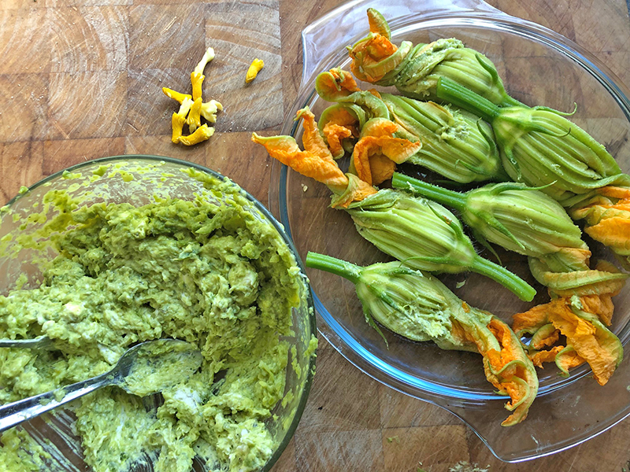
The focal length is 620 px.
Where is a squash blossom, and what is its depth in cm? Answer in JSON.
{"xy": [389, 209], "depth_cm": 34.0}
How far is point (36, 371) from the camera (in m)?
0.316
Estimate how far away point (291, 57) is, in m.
0.371
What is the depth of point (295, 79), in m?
0.370
